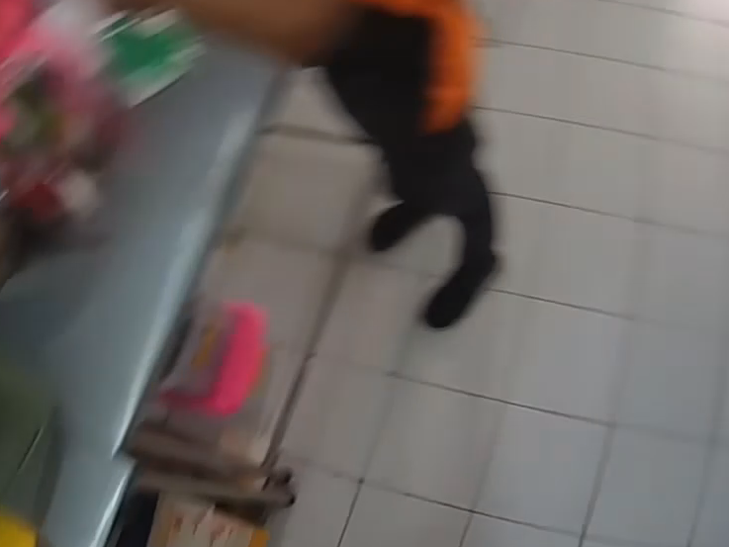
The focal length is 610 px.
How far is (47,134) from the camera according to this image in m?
0.94

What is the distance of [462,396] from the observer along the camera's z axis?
1.61 m

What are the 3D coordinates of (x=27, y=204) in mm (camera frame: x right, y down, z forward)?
(-574, -108, 917)

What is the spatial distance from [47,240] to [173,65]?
40.5 cm

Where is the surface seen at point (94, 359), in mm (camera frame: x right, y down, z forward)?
(-429, 146, 901)

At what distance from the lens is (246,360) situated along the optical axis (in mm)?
1465

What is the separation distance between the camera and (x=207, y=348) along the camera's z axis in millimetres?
1396

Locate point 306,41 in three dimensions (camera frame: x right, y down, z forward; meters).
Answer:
(-0.051, -0.210, 0.521)

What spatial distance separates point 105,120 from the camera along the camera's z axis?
986 millimetres

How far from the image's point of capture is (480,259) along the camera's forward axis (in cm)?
156.1

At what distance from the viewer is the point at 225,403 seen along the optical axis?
55.38 inches

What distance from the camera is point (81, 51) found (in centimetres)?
106.7

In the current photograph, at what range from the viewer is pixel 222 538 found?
133.8 cm
